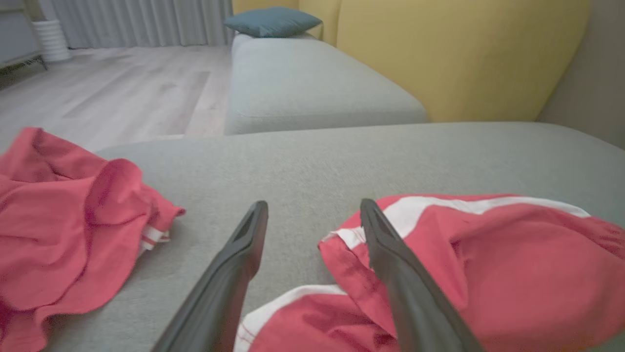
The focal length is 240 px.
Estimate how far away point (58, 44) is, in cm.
214.2
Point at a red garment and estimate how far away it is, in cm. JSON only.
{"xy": [79, 206], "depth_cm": 19.5}
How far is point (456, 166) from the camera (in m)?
0.33
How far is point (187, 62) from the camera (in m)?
2.30
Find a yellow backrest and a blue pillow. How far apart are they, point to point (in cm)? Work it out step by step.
Yellow backrest: pixel (476, 54), depth ≈ 56.0 cm
Blue pillow: pixel (274, 22), depth ≈ 140.8 cm
Gap across the image ≈ 91.0 cm
Depth gap = 140.8 - 56.0 = 84.8 cm
Distance = √(gap across the image² + depth gap²) = √(91.0² + 84.8²) = 124.4 cm
